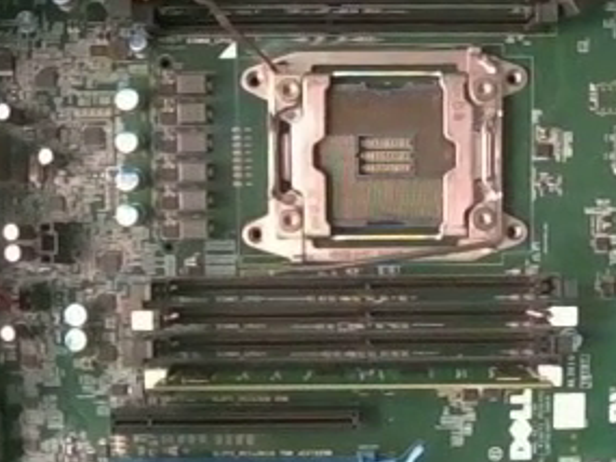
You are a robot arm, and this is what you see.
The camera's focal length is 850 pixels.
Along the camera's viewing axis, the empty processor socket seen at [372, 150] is 31.2 cm out.
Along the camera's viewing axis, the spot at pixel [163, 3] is 31.3 cm out.
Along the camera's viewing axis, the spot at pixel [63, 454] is 32.2 cm out.
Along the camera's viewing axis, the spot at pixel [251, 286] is 31.6 cm out.
